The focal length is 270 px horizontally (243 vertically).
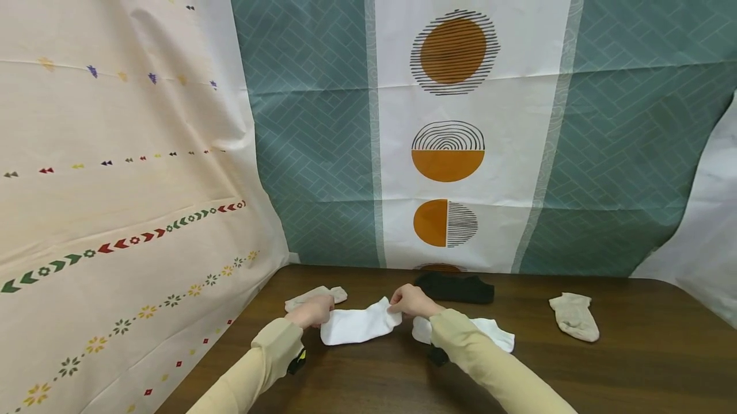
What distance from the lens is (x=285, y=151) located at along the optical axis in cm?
61.3

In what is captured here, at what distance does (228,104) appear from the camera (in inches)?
21.83

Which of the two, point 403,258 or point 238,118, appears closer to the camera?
point 238,118

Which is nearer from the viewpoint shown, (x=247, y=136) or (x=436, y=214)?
(x=247, y=136)

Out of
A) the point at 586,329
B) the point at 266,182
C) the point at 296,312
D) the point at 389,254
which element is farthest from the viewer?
the point at 389,254

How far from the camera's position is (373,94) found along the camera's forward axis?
0.578 metres

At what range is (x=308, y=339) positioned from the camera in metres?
0.531

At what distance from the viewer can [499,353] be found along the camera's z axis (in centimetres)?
33.7

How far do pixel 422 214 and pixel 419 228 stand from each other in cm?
4.4

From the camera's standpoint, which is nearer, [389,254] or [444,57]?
[444,57]

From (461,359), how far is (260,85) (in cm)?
66.1

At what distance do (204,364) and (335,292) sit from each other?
0.289 m

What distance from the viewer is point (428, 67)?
1.749 feet

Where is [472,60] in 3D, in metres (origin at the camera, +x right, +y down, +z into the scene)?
(0.184, -0.303, 0.502)

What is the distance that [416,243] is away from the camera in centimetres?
69.6

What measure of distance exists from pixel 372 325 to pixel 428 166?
393 millimetres

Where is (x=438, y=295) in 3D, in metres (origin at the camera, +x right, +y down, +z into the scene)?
(0.154, 0.226, 0.631)

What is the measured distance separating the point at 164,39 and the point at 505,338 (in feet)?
2.721

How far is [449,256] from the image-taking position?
0.706 m

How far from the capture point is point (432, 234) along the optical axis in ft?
2.226

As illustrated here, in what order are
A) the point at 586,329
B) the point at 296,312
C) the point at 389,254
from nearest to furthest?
the point at 296,312, the point at 586,329, the point at 389,254

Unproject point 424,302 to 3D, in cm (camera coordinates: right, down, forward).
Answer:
(9.0, 18.1, 46.5)

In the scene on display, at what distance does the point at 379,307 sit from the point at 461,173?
0.368 meters
